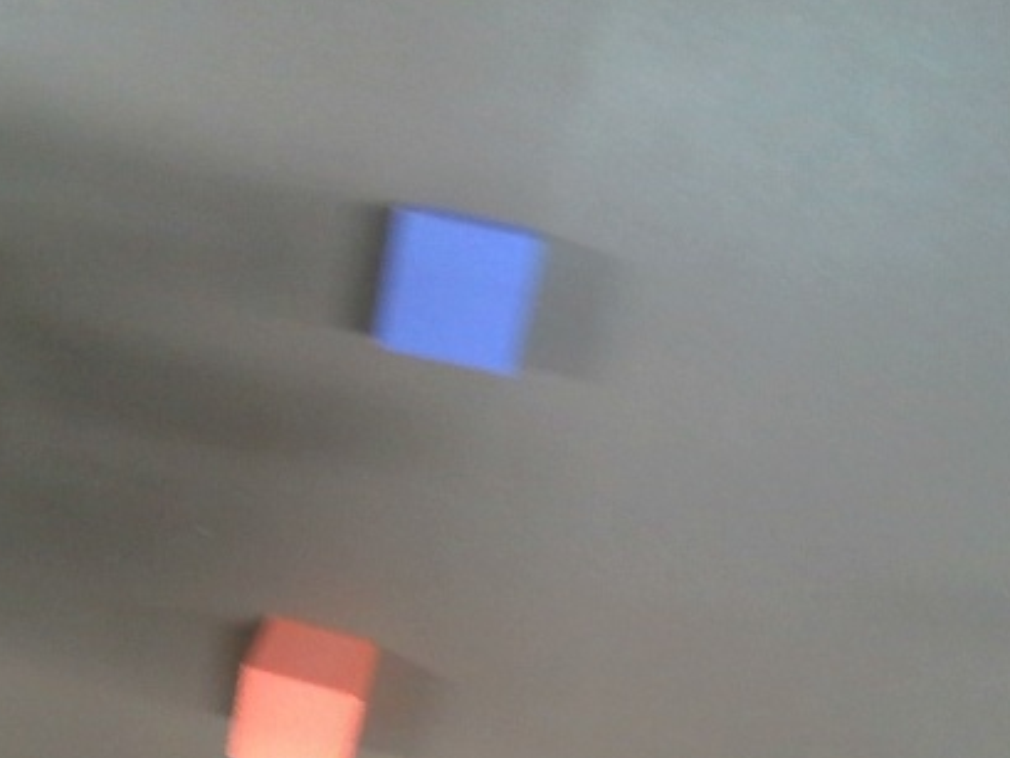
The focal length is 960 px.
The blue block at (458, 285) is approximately 6.4cm in width.
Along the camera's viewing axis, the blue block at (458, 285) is 40.9cm out.
